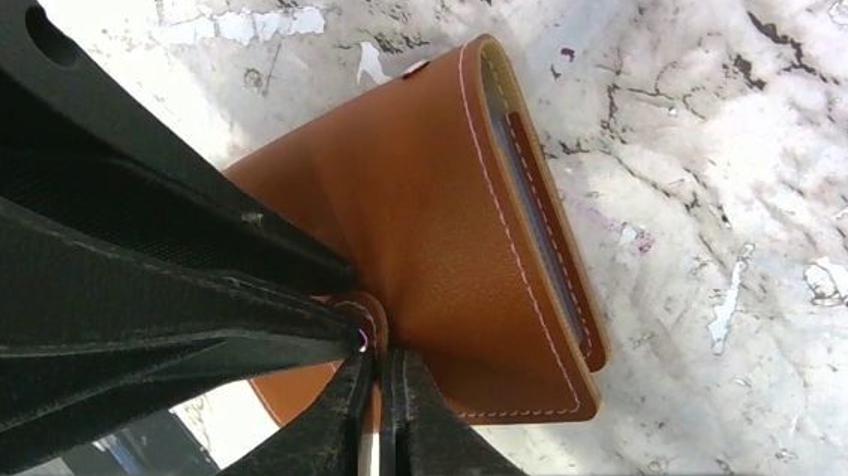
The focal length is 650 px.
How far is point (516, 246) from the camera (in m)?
0.120
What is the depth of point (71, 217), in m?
0.109
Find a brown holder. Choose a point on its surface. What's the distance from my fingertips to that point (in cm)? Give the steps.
Where the fingertips would meet: pixel (382, 361), depth: about 14.9 cm
Brown holder: pixel (409, 178), depth: about 12.9 cm
Ahead = object depth - fingertip depth = 12.9 - 14.9 = -2.0 cm
Right of the fingertips: about 0.6 cm
Down from the fingertips: about -3.9 cm
Total distance = sqrt(ahead^2 + right^2 + down^2) = sqrt((-2.0)^2 + 0.6^2 + (-3.9)^2) = 4.4 cm
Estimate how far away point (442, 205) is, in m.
0.127
